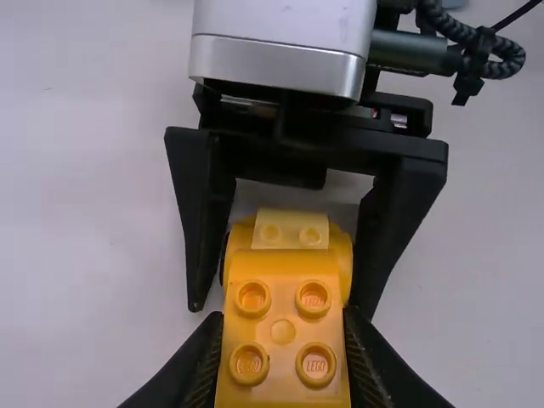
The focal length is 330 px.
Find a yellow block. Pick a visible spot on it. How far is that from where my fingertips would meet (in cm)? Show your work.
Where the fingertips would meet: pixel (281, 327), depth ≈ 9.5 cm
Yellow block: pixel (286, 282), depth ≈ 9.4 cm
Forward = object depth - fingertip depth = 9.4 - 9.5 = -0.1 cm
Right of the fingertips ≈ 0.1 cm
Down from the fingertips ≈ -1.3 cm
Distance = √(forward² + right² + down²) = √((-0.1)² + 0.1² + (-1.3)²) = 1.3 cm
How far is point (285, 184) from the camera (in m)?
0.188
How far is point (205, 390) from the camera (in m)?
0.071
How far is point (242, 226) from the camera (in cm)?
15.1
